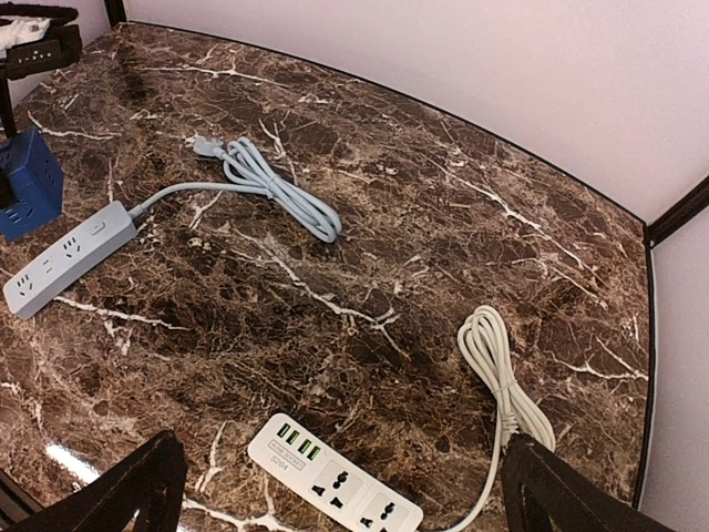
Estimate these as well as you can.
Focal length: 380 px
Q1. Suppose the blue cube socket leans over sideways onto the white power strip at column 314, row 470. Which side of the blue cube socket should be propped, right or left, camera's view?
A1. right

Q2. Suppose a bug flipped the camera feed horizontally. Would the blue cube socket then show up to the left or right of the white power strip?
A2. right

